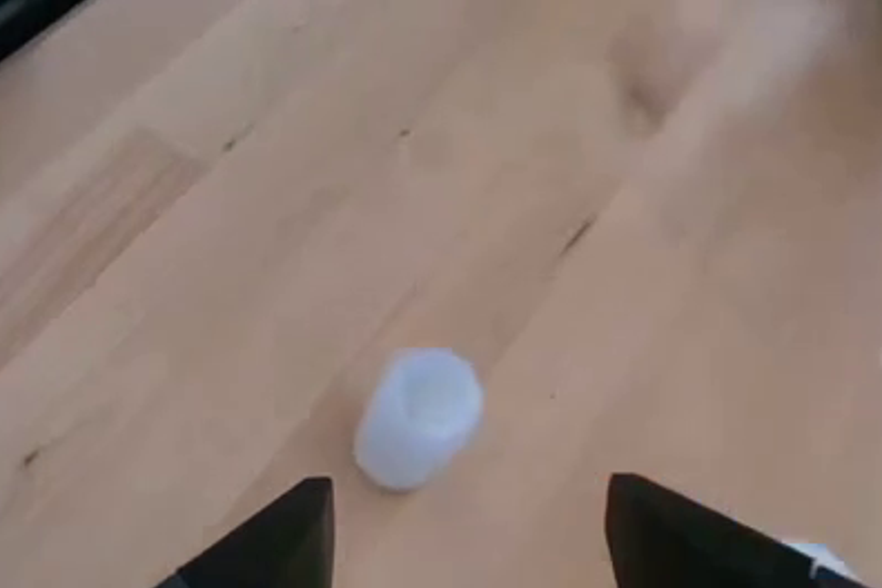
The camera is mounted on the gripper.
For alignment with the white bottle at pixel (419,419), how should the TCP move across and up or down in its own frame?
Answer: It's 0.9 centimeters left and 2.8 centimeters down.
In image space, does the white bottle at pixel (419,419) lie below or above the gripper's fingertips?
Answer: The white bottle at pixel (419,419) appears above the gripper's fingertips in the camera image.
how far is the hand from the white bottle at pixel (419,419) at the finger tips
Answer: Estimated at 10.4 centimeters.
